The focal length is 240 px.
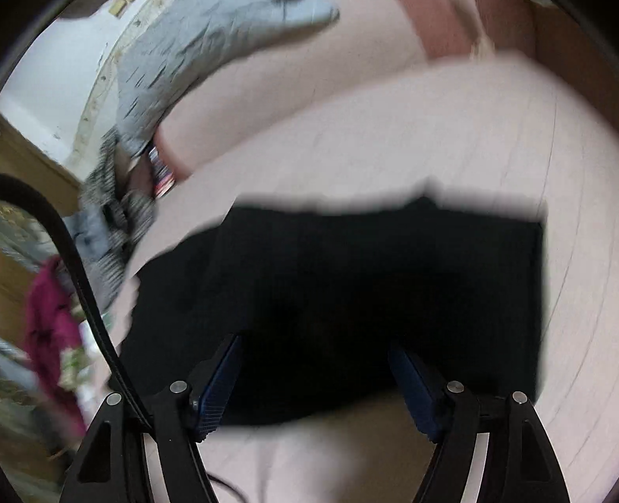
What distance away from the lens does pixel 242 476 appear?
126mm

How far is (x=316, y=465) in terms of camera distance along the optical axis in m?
0.112

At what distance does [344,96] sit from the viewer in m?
0.346

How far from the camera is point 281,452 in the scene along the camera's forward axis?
12.7 cm

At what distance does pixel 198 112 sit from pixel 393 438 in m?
0.630

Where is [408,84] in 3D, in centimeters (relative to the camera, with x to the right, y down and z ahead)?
(14.2, -24.8, 27.0)

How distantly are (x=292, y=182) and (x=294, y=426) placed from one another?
242 millimetres

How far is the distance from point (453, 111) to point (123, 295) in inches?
28.01

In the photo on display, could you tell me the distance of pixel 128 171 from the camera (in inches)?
22.12

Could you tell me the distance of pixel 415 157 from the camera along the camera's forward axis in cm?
19.2

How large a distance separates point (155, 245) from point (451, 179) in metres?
0.552

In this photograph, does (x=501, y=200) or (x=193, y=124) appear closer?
(x=501, y=200)

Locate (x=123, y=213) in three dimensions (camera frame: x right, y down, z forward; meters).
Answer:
(-0.525, -0.123, 0.533)

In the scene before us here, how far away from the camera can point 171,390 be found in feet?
0.206

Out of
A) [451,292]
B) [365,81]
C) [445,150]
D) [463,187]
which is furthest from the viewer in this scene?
[365,81]

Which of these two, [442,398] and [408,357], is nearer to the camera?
[442,398]

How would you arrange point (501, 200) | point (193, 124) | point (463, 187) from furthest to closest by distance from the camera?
point (193, 124) → point (463, 187) → point (501, 200)

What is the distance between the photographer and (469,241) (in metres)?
0.121

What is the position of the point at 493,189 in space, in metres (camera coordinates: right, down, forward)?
(0.137, -0.050, 0.138)

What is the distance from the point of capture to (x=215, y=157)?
0.530 meters

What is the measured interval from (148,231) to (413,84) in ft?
2.236

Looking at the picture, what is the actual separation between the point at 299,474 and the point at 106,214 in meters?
0.700

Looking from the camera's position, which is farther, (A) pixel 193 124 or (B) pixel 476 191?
(A) pixel 193 124
